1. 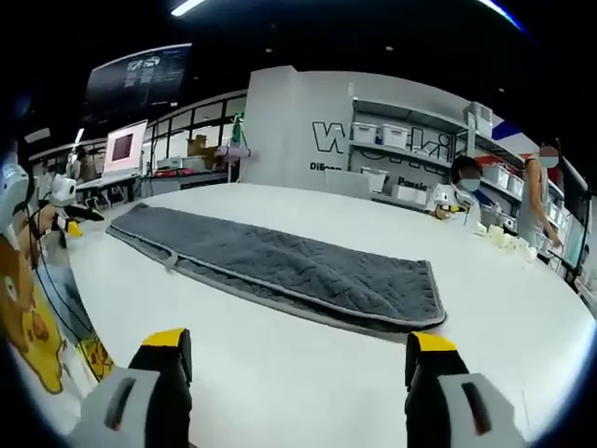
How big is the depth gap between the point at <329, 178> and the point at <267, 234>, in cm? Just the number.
119.5
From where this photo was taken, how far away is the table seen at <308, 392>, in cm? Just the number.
11.6
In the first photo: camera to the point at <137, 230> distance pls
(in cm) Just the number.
31.9
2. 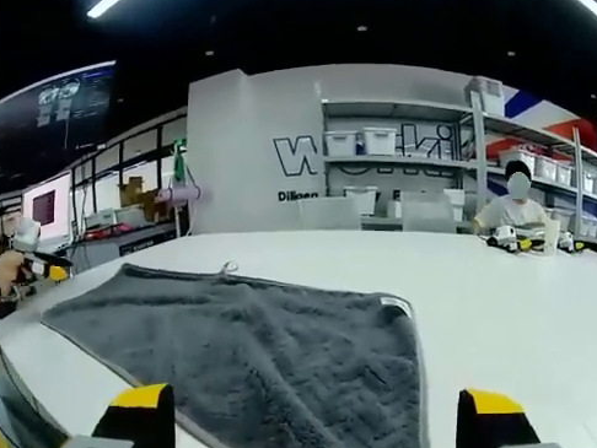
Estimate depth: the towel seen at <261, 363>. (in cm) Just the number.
24.2
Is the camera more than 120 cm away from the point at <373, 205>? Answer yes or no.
Yes
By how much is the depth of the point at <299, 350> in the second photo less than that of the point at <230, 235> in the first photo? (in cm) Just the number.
6.9
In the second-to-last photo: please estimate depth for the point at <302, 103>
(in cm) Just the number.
243.2
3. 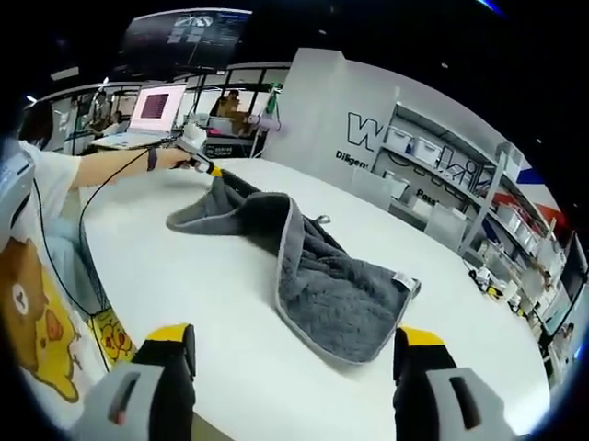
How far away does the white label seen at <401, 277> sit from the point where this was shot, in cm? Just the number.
36.5
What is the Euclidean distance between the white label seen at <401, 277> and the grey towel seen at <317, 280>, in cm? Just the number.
19.1
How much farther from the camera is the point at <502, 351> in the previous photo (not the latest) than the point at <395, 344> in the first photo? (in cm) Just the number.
5.4
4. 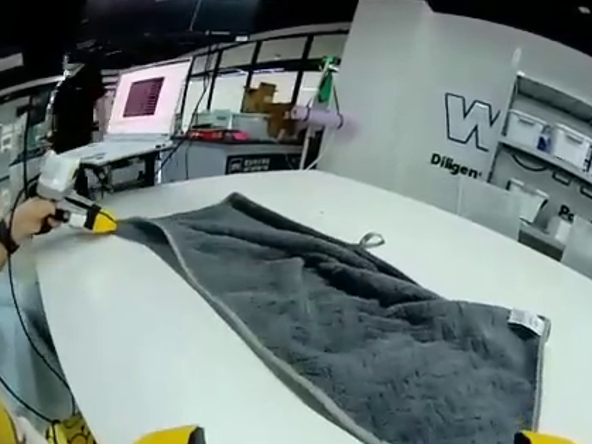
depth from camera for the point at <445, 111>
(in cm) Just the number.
242.4
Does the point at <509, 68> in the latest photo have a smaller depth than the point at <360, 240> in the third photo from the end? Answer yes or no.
No
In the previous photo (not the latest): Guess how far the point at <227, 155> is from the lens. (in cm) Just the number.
243.2
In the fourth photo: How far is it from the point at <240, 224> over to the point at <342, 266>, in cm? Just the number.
24.5
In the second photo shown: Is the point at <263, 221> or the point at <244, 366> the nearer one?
point at <244, 366>
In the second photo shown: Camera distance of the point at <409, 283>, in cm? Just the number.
48.5
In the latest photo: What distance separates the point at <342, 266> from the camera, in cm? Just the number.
38.1
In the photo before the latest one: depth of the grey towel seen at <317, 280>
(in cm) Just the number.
33.2
